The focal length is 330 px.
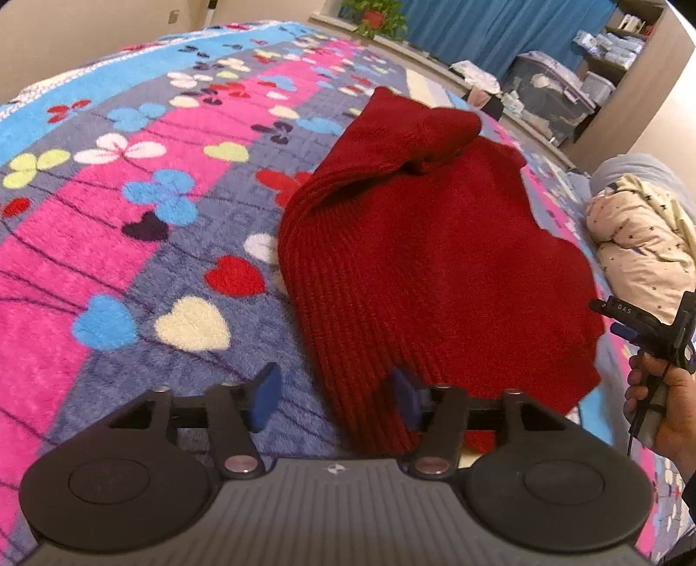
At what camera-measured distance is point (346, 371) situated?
172 millimetres

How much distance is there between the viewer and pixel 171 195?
219 millimetres

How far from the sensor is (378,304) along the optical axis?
201mm

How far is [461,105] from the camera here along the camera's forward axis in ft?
3.665

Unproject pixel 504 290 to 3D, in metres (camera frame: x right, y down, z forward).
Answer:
(0.173, -0.001, 0.307)

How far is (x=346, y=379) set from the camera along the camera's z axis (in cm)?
17.0

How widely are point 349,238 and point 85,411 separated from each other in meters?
0.202

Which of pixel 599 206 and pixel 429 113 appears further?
pixel 599 206

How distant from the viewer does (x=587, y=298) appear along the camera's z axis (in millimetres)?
377

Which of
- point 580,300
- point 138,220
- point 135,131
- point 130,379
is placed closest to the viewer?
point 130,379

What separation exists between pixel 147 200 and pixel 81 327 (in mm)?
113

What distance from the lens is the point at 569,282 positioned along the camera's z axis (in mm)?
375

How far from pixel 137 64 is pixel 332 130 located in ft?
1.141

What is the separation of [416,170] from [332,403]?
303 mm

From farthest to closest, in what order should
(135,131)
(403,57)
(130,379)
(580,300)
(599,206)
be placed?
1. (403,57)
2. (599,206)
3. (580,300)
4. (135,131)
5. (130,379)

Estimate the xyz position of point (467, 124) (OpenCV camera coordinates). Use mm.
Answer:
(189, -244, 402)

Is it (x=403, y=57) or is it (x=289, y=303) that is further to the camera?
(x=403, y=57)

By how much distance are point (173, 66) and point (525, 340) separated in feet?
2.021

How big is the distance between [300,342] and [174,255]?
99mm

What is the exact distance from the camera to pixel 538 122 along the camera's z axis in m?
1.662

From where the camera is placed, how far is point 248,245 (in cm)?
22.2

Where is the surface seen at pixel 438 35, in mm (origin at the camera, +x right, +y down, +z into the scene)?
(754, -1932, 1789)

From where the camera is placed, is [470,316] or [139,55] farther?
[139,55]
